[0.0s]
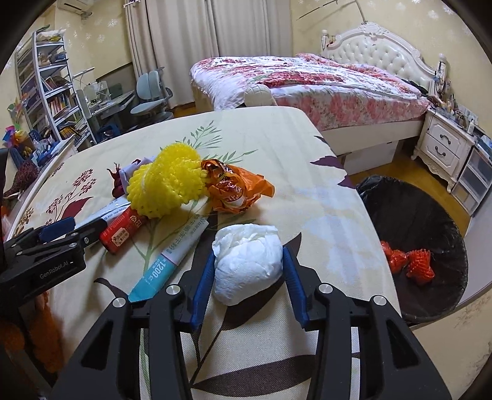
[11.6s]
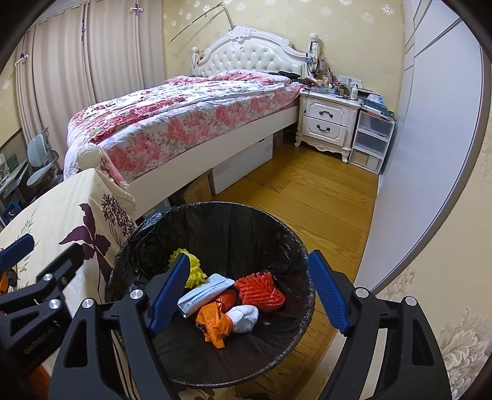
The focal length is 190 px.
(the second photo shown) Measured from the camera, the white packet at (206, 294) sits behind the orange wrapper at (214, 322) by 3.5 cm.
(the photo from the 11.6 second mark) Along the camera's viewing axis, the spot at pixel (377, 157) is 131.3 cm out.
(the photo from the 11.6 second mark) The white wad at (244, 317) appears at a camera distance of 22.7 cm.
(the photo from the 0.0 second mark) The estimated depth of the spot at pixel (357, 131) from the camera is 81.8 cm.
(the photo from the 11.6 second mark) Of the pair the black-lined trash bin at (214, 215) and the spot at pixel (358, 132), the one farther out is the spot at pixel (358, 132).
